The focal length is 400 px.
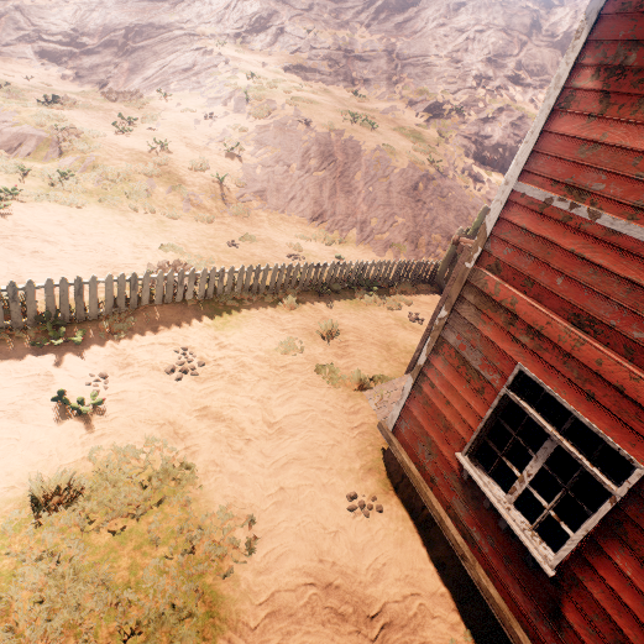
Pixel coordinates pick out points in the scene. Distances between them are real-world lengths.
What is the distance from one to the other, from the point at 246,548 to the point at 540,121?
20.0 ft

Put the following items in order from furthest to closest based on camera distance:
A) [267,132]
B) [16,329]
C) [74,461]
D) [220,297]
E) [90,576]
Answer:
[267,132], [220,297], [16,329], [74,461], [90,576]

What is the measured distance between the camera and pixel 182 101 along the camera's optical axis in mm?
20328

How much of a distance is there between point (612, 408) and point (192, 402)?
6.00 metres

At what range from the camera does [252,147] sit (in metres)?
17.9

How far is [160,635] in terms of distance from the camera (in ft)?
13.5

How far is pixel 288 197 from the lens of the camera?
17050mm

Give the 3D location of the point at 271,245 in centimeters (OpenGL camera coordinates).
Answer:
(-181, 276, -1393)

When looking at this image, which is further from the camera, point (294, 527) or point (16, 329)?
point (16, 329)

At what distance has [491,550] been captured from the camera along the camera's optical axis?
4.74 metres

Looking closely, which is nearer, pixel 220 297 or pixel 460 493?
pixel 460 493

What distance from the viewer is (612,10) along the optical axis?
142 inches

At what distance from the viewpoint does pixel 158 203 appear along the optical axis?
44.6ft

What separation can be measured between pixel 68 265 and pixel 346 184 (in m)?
12.2

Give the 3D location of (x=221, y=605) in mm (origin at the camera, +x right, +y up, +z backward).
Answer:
(-1128, -3160, -4618)

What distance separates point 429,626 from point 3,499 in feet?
17.7

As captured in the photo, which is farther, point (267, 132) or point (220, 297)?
point (267, 132)

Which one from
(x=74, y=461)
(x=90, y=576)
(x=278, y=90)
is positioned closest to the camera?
(x=90, y=576)

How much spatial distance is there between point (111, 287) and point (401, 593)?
721 centimetres

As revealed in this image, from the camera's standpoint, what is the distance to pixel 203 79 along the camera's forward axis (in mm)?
23682

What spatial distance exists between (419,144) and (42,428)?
71.2 ft

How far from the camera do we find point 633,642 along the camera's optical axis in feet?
11.4

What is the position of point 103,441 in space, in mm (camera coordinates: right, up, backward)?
(-3213, -1738, -5897)
